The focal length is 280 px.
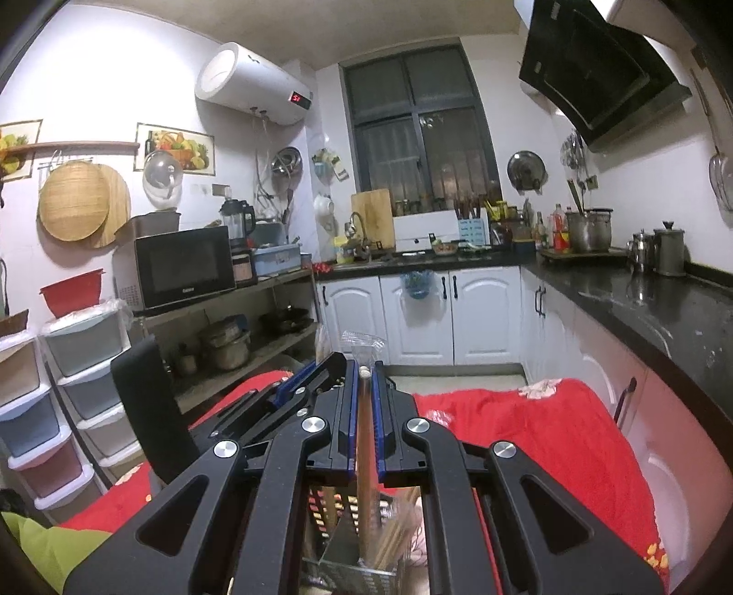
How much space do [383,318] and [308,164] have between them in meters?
1.291

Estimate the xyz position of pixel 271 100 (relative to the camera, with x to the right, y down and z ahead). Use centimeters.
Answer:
(-61.5, -132.5, 144.5)

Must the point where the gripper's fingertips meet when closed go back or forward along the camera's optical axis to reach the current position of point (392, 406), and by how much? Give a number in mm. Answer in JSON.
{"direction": "back", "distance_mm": 36}

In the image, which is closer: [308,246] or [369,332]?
[369,332]

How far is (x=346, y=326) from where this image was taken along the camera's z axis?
182.3cm

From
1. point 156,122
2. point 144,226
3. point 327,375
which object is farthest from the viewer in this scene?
point 156,122

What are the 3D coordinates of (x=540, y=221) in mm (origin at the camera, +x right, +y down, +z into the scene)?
(1220, -545, 1622)

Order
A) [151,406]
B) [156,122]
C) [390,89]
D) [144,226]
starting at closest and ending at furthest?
[151,406]
[144,226]
[156,122]
[390,89]

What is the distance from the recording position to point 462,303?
152.3 centimetres

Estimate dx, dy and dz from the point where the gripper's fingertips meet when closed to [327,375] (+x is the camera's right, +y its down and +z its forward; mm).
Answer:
(-27, 16, 63)

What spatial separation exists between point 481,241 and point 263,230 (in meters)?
1.471

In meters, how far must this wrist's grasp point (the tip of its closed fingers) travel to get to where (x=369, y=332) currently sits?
1.658

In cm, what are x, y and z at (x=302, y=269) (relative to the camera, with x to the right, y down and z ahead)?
(-38.7, -19.4, 173.4)

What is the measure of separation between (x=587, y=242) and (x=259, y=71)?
1.963m

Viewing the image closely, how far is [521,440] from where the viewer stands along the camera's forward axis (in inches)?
13.43

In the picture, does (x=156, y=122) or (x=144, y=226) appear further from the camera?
(x=156, y=122)

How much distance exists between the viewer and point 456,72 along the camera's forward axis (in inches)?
67.34

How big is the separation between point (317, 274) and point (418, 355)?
82.1 cm

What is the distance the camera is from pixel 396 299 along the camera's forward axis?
1660mm

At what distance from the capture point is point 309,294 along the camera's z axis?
1.818m

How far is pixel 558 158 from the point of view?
4.892ft

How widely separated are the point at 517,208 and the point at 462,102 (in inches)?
39.17

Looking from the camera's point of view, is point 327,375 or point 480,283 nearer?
point 327,375

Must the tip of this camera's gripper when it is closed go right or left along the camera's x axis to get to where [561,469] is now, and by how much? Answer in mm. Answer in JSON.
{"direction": "right", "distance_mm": 265}

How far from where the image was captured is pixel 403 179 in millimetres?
2148

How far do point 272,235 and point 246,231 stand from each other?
37.6cm

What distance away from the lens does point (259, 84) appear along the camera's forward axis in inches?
49.32
